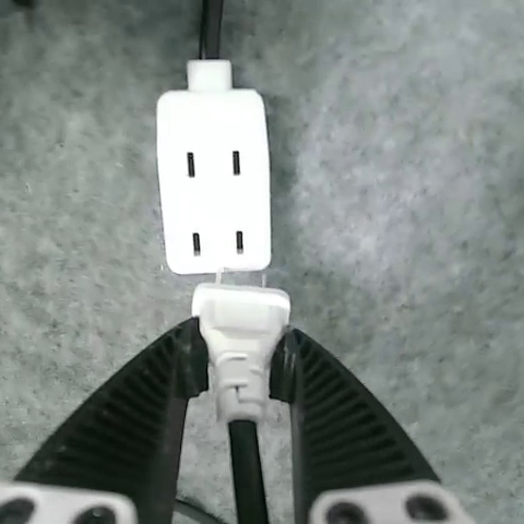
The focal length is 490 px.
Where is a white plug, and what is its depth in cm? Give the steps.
Pixel: (213, 168)
Edges: (211, 60), (215, 271)
Span in the image = sqrt((215 - 211)^2 + (271 - 60)^2) = 211 px
Physical span ≈ 5.7 cm
Depth = focal length * physical span / span in the image = 490 * 5.7 / 211 = 13.2 cm
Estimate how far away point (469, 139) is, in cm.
15.1
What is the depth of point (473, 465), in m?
0.21
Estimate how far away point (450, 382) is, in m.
0.19
